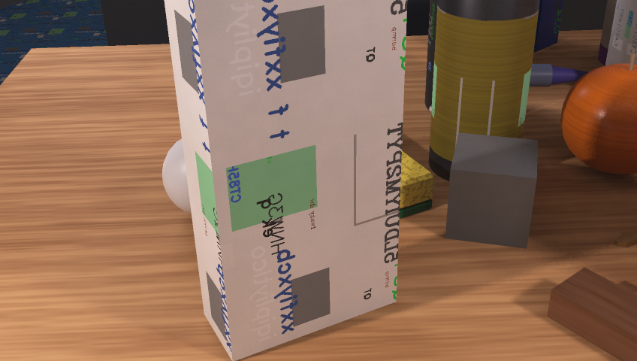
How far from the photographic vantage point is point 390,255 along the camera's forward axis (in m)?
0.365

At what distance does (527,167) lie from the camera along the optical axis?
1.339 feet

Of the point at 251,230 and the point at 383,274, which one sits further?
the point at 383,274

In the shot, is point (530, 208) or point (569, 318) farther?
point (530, 208)

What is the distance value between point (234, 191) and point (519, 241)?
18.7 cm

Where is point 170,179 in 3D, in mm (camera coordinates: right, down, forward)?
(-85, -1, 432)

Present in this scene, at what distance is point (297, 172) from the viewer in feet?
1.039

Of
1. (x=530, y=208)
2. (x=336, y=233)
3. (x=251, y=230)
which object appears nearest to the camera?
(x=251, y=230)

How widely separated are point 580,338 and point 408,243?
109 millimetres

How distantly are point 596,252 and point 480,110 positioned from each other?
0.106 meters

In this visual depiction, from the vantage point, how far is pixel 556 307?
1.193 feet

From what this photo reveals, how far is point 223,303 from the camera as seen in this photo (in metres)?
0.335

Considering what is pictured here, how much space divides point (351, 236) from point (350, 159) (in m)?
0.040

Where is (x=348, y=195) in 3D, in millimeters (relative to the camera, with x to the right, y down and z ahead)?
(13, 7, 336)

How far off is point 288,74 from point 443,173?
218 millimetres

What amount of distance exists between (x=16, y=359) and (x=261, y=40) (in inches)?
7.70

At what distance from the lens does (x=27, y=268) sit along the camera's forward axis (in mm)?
415

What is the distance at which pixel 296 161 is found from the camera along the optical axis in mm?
314

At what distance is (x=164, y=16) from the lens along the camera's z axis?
1.038m

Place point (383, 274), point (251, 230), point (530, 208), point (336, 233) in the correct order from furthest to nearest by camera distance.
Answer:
point (530, 208) > point (383, 274) > point (336, 233) > point (251, 230)

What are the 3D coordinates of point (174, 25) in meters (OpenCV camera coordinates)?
(-0.056, -0.060, 0.292)

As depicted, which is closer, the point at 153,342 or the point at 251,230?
the point at 251,230

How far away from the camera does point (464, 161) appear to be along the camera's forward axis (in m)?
0.415
